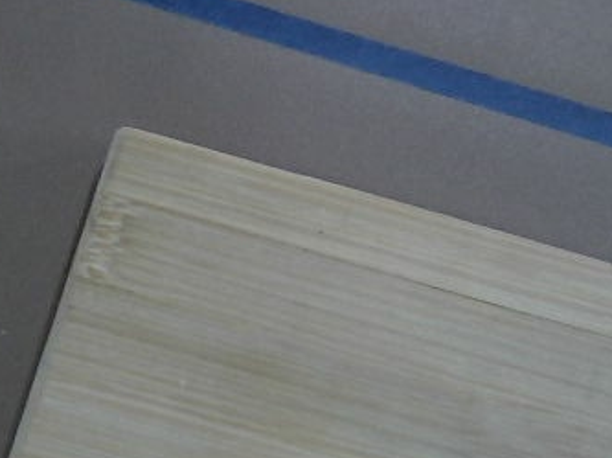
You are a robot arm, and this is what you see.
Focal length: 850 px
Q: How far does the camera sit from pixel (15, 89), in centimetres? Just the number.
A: 23
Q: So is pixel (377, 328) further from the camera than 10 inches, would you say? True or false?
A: False
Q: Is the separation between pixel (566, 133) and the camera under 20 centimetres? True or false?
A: False
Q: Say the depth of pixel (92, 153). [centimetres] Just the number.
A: 23
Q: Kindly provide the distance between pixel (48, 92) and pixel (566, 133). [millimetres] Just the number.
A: 148
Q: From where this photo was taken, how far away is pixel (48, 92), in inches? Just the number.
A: 9
